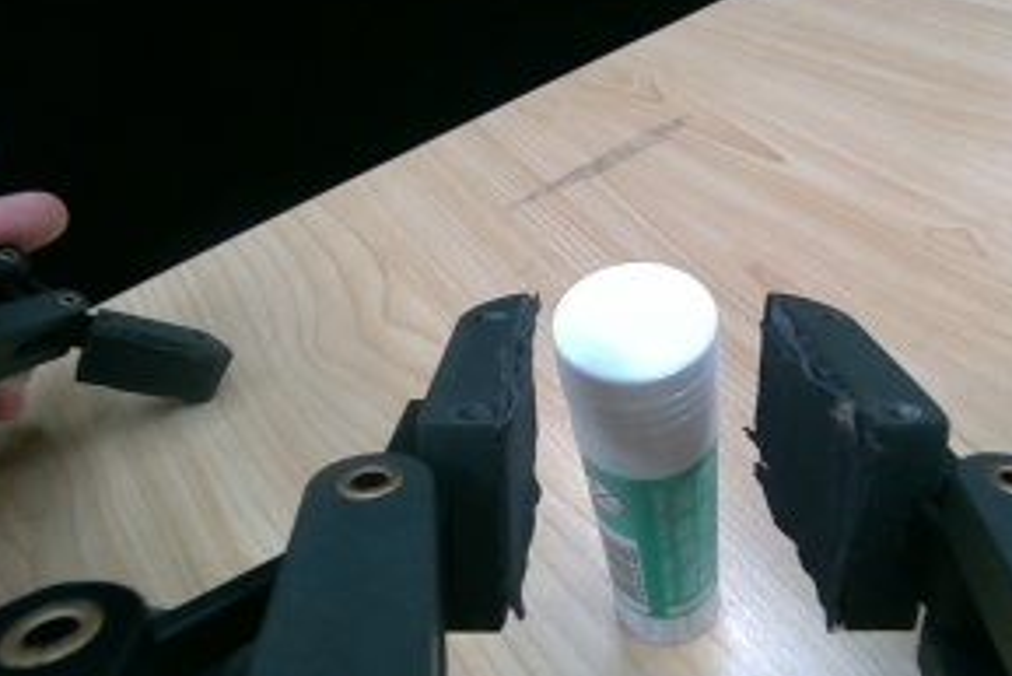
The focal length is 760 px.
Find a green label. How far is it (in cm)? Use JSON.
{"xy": [656, 513], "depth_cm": 13.2}
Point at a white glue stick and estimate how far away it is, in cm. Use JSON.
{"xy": [635, 313], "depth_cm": 11.5}
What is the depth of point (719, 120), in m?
0.325
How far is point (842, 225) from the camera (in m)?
0.267
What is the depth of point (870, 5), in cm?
38.2
